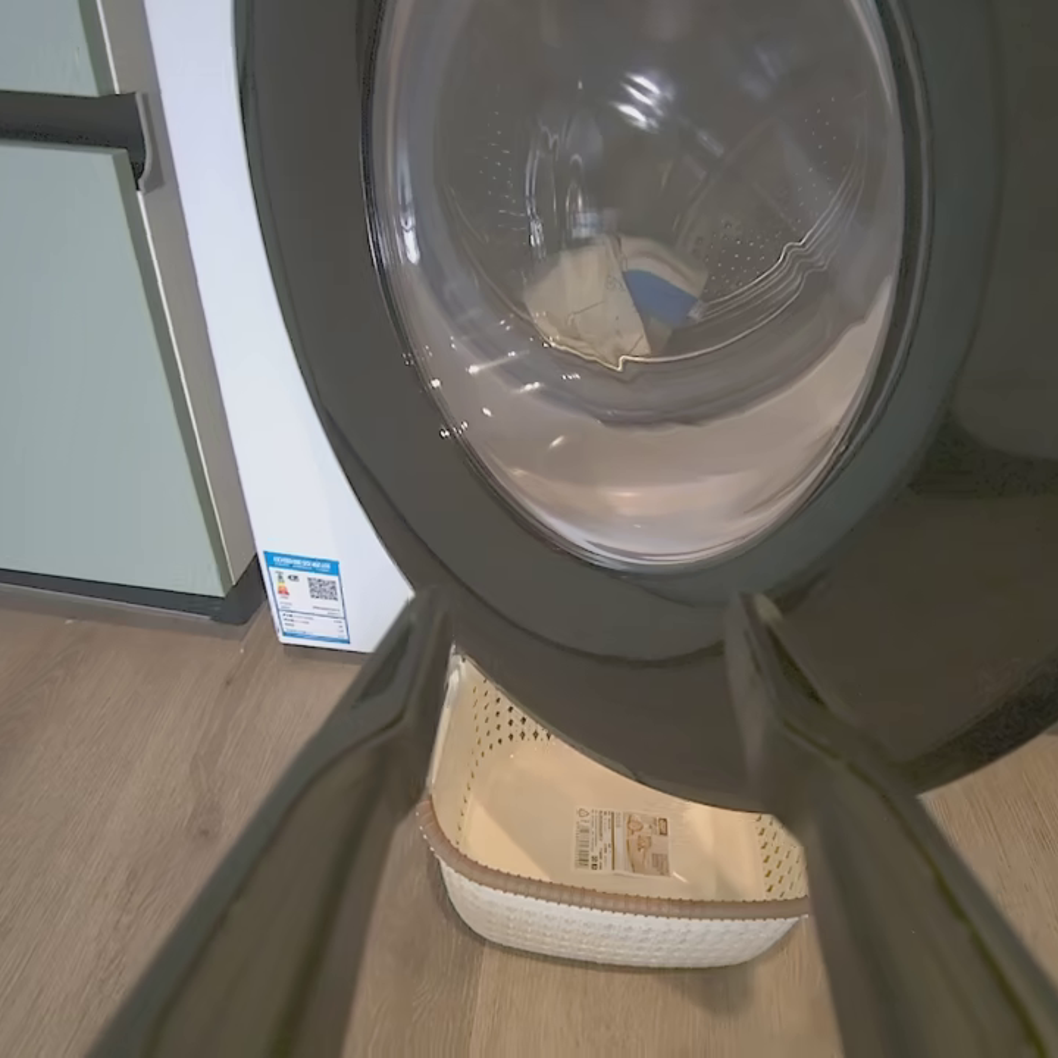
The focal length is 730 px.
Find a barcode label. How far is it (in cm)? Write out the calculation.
Pixel: (619, 835)
Opposite edges: (574, 838), (669, 845)
Apparent span = √((669 − 574)² + (845 − 838)²) = 95 px
Actual span ≈ 7.8 cm
Depth = focal length × actual span ÷ apparent span = 730 × 7.8 ÷ 95 = 59.9 cm
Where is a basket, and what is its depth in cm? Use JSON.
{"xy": [697, 876], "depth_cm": 57.5}
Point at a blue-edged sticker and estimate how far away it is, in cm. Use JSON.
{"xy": [306, 578], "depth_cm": 63.5}
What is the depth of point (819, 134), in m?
0.403
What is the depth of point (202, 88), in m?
0.405
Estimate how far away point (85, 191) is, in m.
0.438
